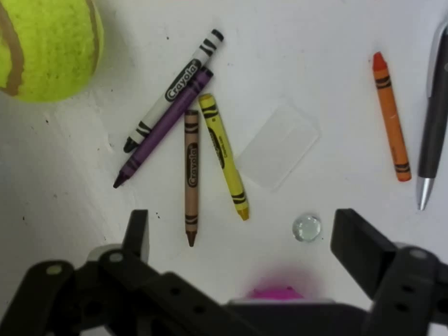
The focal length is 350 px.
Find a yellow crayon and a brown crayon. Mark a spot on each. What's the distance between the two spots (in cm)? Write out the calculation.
Yellow crayon: pixel (225, 156), depth ≈ 21.8 cm
Brown crayon: pixel (192, 177), depth ≈ 21.9 cm
Offset in the image plane ≈ 2.4 cm
Depth offset = 21.9 - 21.8 = 0.1 cm
Straight-line distance = √(offset in the image plane² + depth offset²) = √(2.4² + 0.1²) = 2.4 cm
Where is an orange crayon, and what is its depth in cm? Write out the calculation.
Position in the image: (392, 117)
Edges: (376, 52), (405, 181)
Size in pixels = √((405 - 376)² + (181 - 52)²) = 132 px
Real size ≈ 8.7 cm
Depth = focal length · real size / size in pixels = 350 · 8.7 / 132 = 23.1 cm
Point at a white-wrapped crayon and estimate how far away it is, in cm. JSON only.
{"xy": [174, 92], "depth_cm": 20.4}
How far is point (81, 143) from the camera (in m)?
0.215
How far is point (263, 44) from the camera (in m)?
0.207
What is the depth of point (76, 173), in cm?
22.0
